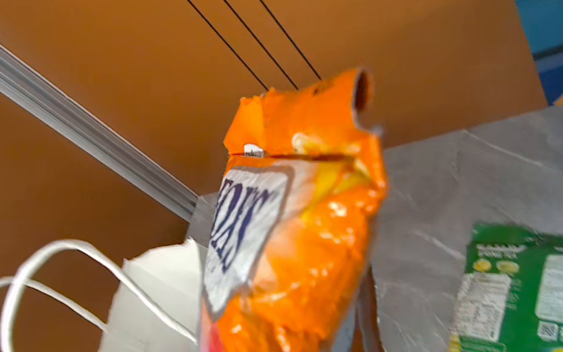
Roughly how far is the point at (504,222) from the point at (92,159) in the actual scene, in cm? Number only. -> 63.3
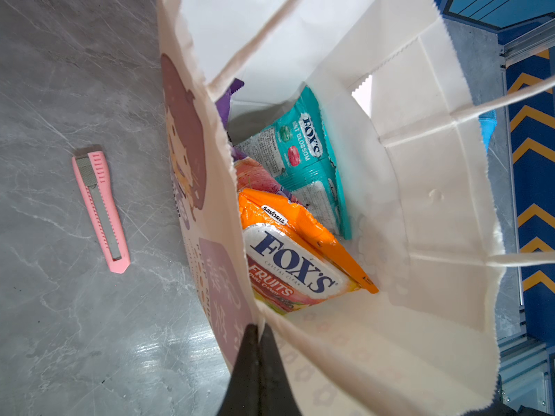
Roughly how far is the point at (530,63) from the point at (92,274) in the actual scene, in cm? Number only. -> 106.8
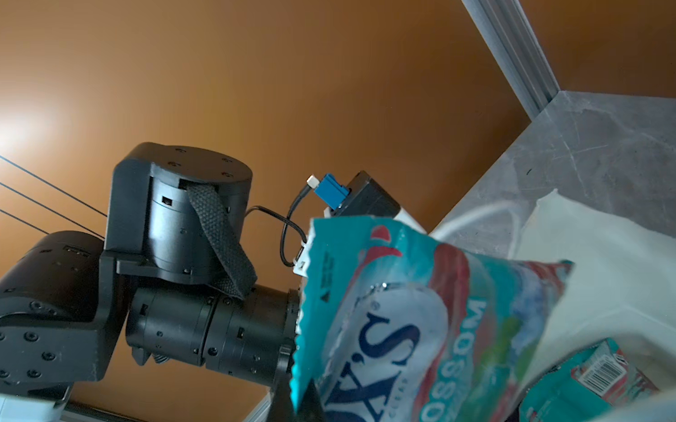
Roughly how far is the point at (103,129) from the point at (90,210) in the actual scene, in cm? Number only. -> 12.4
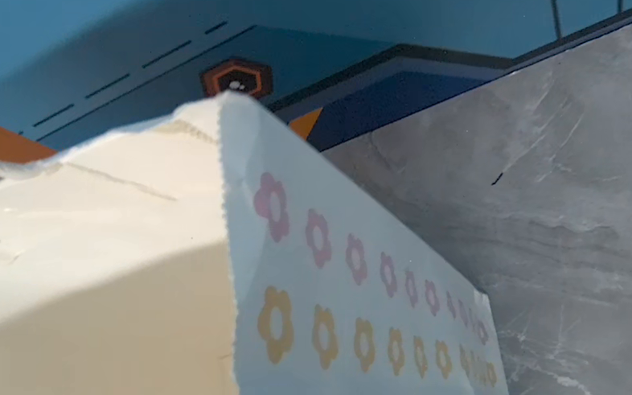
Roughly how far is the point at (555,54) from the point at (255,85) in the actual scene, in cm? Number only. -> 20.3
